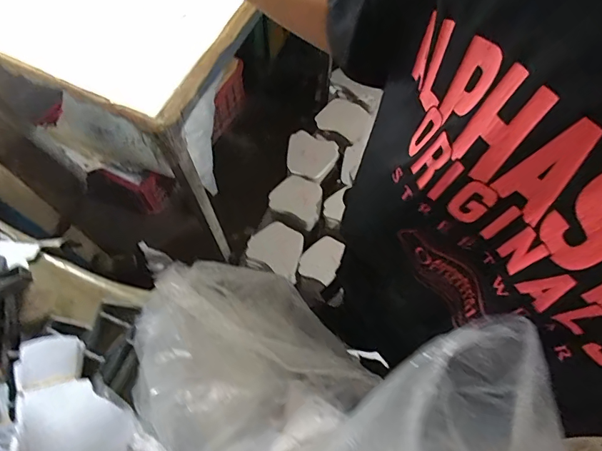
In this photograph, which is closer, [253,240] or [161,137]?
[161,137]

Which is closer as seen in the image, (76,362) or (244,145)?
(76,362)

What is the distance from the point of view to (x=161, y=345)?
49.6cm

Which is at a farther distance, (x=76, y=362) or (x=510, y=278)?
(x=76, y=362)

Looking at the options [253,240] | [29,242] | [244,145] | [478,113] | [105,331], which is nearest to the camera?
[478,113]

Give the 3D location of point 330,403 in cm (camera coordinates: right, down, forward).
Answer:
(3.3, 20.4, 49.8)

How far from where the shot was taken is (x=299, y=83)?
1782 mm

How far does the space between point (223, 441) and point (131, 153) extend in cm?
102.7

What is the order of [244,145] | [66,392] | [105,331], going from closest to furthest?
[66,392], [105,331], [244,145]

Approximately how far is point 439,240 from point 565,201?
10.3 cm

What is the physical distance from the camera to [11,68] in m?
0.688

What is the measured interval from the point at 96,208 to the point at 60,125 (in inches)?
11.85

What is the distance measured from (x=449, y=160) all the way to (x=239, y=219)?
143.1 centimetres

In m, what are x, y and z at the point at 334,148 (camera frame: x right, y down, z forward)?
(0.106, -0.245, 1.378)

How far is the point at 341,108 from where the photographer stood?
1.402m

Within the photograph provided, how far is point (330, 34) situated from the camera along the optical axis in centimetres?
44.3

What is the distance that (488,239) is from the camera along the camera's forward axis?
0.283m

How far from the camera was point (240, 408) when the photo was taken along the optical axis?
47.7 centimetres

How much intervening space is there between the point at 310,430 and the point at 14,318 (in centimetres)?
43.0

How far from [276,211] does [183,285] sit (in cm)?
80.6

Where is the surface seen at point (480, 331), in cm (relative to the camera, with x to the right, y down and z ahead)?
(10.9, 6.4, 26.2)

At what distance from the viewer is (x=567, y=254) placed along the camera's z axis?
0.231m

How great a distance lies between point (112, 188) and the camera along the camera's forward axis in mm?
1534
